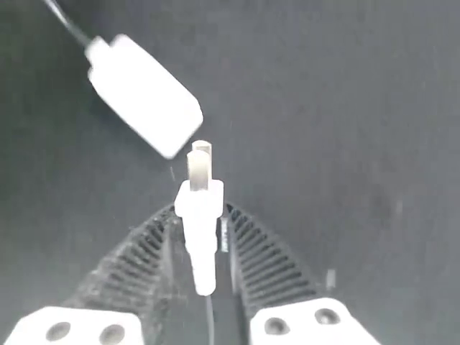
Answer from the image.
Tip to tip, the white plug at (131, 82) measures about 68 millimeters.
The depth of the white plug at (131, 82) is 153 millimeters.
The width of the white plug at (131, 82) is 34 millimeters.
